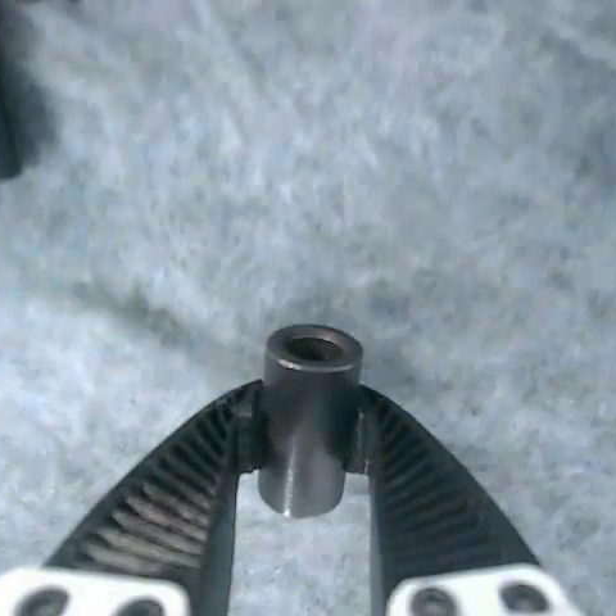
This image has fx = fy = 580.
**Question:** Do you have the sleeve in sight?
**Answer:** yes

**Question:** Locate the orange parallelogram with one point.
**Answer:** I don't see the orange parallelogram anywhere in the frame.

